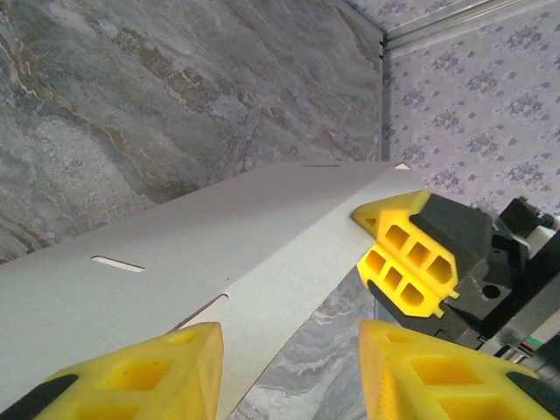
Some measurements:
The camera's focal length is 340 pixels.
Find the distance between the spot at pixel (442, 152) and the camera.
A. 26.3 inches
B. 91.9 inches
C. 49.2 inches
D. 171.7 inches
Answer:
A
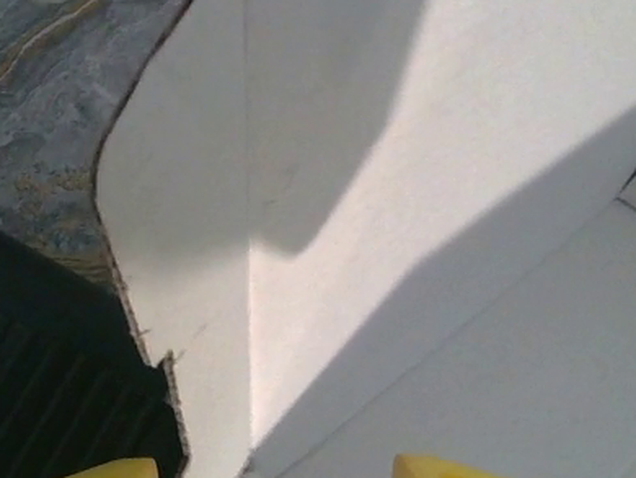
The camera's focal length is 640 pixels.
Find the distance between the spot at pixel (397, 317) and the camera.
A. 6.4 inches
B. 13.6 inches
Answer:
A
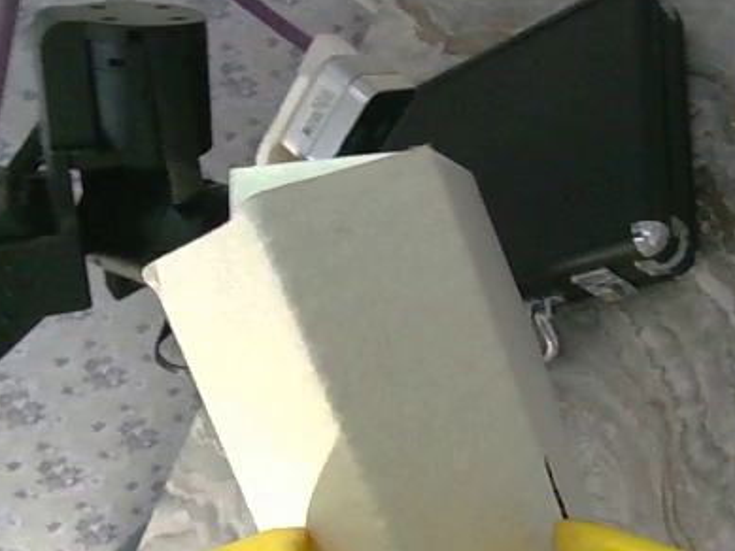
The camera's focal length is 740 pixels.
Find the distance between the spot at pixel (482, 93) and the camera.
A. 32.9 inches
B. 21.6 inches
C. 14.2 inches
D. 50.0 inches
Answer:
B
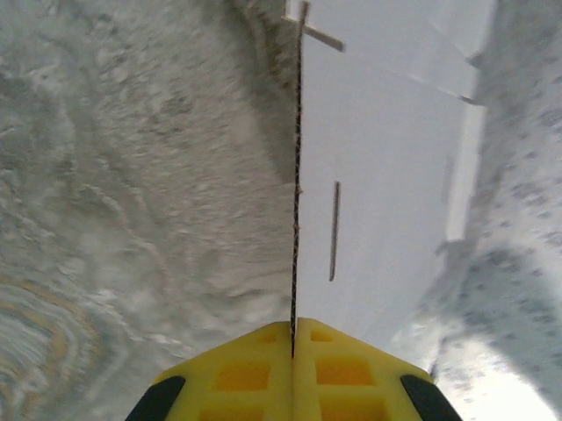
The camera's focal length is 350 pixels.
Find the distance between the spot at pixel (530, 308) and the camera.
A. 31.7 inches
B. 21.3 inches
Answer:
B
